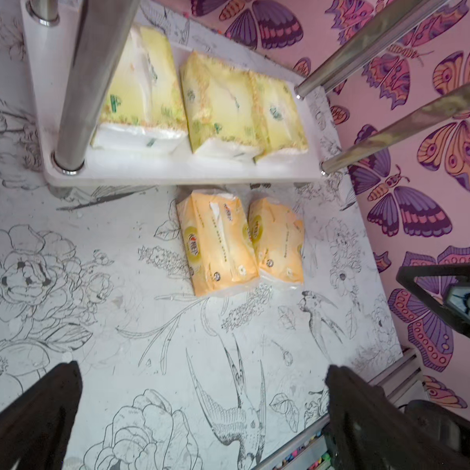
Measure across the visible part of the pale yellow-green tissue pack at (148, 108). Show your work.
True span ≈ 12.4 cm
Opposite edges: (135, 150), (169, 45)
Apparent span = √((169 - 135)² + (150 - 45)²) = 110 px
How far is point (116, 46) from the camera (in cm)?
13.9
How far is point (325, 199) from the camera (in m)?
0.612
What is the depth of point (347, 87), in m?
0.753
